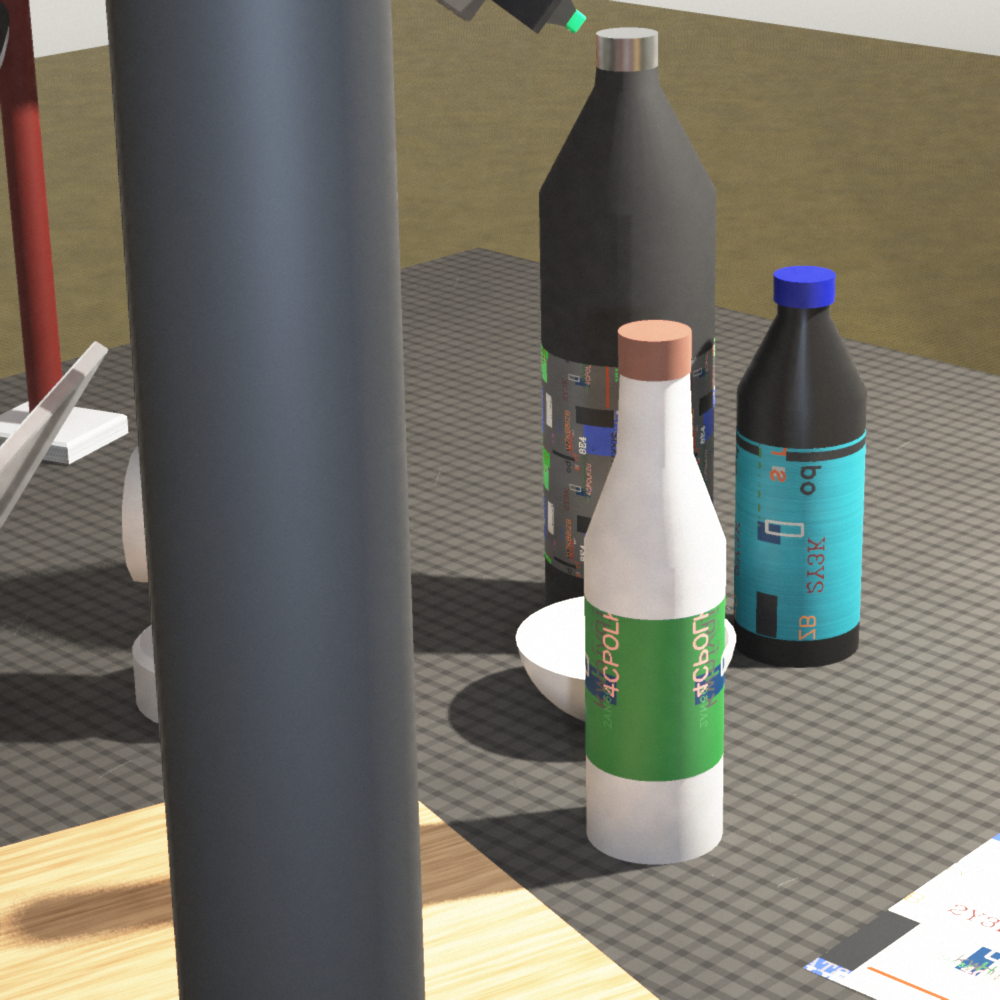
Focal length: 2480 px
How far into the scene is the spot at pixel (386, 667), counting from the camera? Use centimetres. Leave out the unit.
Answer:
53.5
How far into the scene is the spot at pixel (76, 579), counting from the camera? Use centimetres. Leave out the unit.
Answer:
138.3
How far into the scene is the bottle near (654, 621), counting from the camera? Use centimetres. Leave out the unit.
Answer:
102.8
How far into the scene is the spot at pixel (958, 713), counting from the camera? Use centimetres. Leave out the unit.
Answer:
120.1
How far into the scene is the spot at pixel (609, 577), counting from the camera? Use centimetres. Leave out the unit.
Answer:
102.9
How far into the scene is the spot at pixel (793, 86), counting from the camera? Use centimetres. Leave out the unit.
Answer:
557.0
whether the spot at pixel (365, 110) is farther from the viewer than the spot at pixel (15, 314)
(Y/N)
Answer:
N
